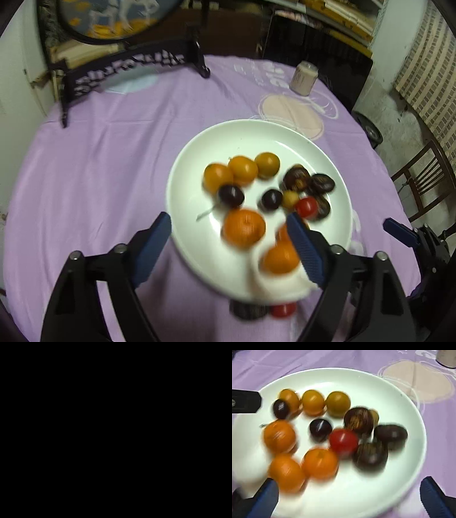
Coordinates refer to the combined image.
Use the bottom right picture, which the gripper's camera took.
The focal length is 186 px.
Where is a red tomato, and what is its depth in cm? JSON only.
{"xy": [343, 441], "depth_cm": 19.6}
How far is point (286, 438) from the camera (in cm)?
20.7
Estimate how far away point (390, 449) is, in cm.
21.9
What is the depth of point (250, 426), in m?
0.242
